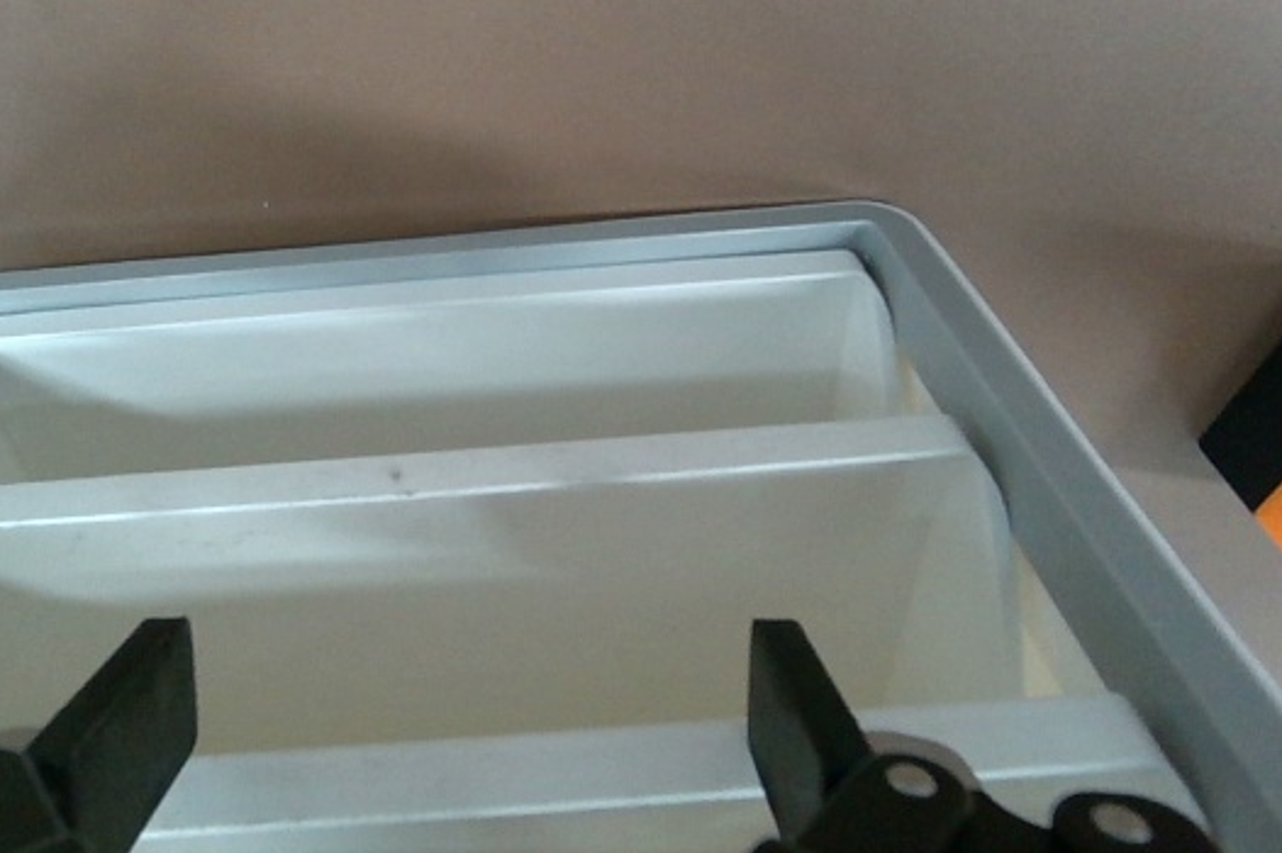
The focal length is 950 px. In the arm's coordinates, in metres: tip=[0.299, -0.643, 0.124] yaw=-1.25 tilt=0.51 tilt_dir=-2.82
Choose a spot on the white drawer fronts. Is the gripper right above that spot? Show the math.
White drawer fronts: at (405, 539)
Spot straight below the gripper: (472, 674)
Error right in the image ≈ -0.016 m
Error up in the image ≈ -0.008 m, ignoring height (the point only appears above the landing spot because of the viewpoint)
Image right, in the arm's axes = (cos(yaw), sin(yaw)) = (cos(-1.25), sin(-1.25)) = (0.315, -0.949)
Image up, in the arm's axes = (-sin(yaw), cos(yaw)) = (0.949, 0.315)
Move = error right × image right + error up × image up = -0.016 × (0.315, -0.949) + (-0.008) × (0.949, 0.315) = (-0.013, 0.013) m
New position = tip + move = (0.299, -0.643) + (-0.013, 0.013) = (0.286, -0.630) m
Distance to move = √((-0.013)² + 0.013²) = 0.018 m
Lined up (within 0.02 m)? 0.018 < 0.02, so yes
